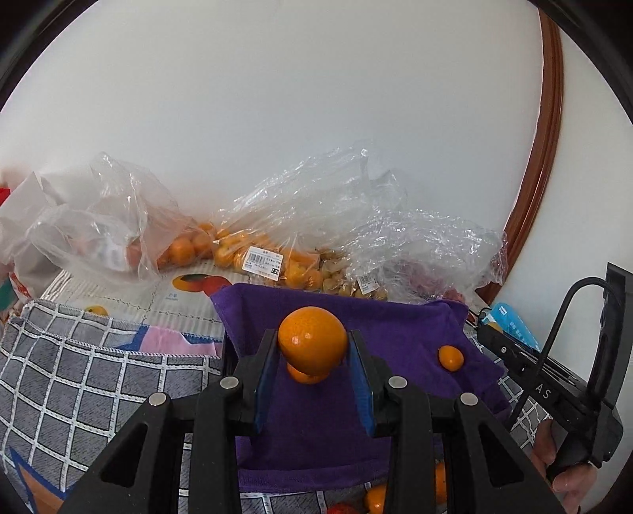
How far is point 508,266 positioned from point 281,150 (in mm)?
663

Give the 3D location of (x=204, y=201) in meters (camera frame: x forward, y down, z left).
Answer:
(0.367, -0.123, 0.181)

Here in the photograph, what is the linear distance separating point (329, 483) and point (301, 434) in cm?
5.4

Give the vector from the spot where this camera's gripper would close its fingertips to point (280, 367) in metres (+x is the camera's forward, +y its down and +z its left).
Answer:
(0.092, 0.055, 0.030)

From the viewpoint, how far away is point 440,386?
0.247 meters

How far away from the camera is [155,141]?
11.56 inches

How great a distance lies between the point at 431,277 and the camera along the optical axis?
363 millimetres

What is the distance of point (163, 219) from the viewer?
9.43 inches

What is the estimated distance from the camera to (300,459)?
0.494 feet

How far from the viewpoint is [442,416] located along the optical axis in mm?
61

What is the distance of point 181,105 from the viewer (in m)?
0.275

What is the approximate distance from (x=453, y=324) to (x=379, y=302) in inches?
5.25

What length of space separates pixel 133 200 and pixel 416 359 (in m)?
0.365

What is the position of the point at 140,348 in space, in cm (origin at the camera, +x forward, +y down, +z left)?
(18.6, 7.2, 16.8)

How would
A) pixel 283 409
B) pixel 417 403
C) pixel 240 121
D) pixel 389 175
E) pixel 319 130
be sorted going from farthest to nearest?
pixel 389 175, pixel 319 130, pixel 240 121, pixel 283 409, pixel 417 403

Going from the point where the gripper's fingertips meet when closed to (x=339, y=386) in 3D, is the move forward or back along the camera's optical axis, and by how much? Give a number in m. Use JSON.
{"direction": "forward", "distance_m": 0.092}

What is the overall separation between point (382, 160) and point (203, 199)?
317 mm

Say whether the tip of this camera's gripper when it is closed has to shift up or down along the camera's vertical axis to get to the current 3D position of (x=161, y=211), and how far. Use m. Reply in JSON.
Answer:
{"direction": "up", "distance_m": 0.106}

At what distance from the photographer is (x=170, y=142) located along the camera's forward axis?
0.995 feet

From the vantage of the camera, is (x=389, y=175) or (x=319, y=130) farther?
(x=389, y=175)

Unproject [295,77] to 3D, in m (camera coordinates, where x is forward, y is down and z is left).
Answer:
(0.288, -0.310, 0.027)

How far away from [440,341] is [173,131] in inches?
20.84

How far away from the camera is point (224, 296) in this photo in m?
0.240

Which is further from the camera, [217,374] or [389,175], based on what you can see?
[389,175]

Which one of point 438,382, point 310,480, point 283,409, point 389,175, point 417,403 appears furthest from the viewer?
point 389,175

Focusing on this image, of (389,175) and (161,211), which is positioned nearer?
(161,211)

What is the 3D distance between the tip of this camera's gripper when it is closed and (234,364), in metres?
0.096
